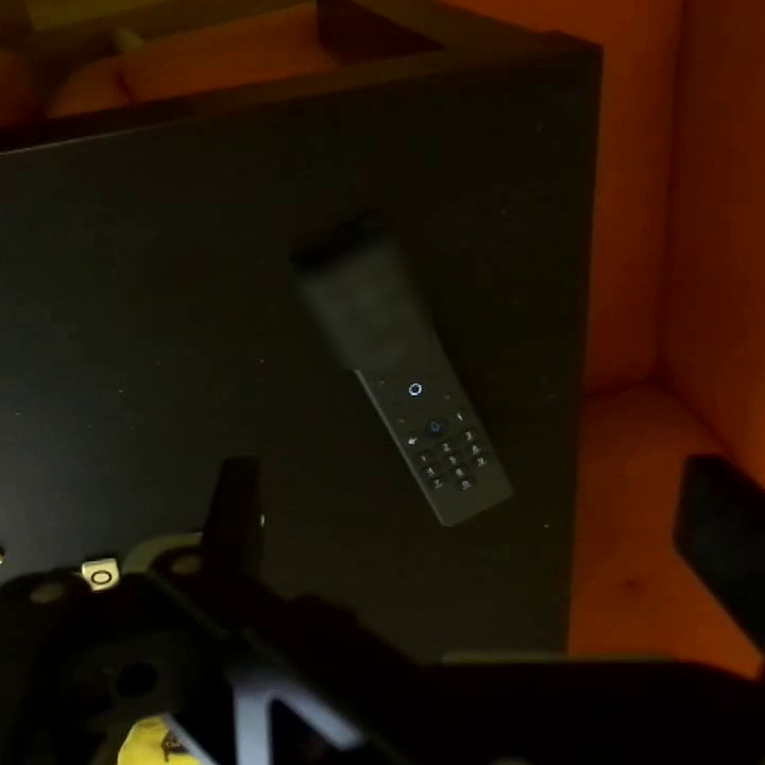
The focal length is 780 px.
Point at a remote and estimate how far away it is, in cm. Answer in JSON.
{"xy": [446, 440], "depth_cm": 41.0}
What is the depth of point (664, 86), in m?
0.840
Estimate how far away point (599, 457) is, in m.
0.998
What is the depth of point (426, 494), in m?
0.425
